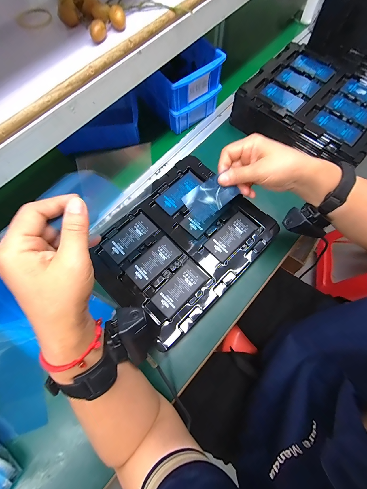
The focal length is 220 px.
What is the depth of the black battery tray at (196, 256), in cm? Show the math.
Edges: (276, 221), (156, 348)
True size ≈ 28.7 cm
Size in pixels = √((276 - 156)² + (348 - 221)²) = 175 px
Depth = focal length · true size / size in pixels = 220 · 28.7 / 175 = 36.1 cm
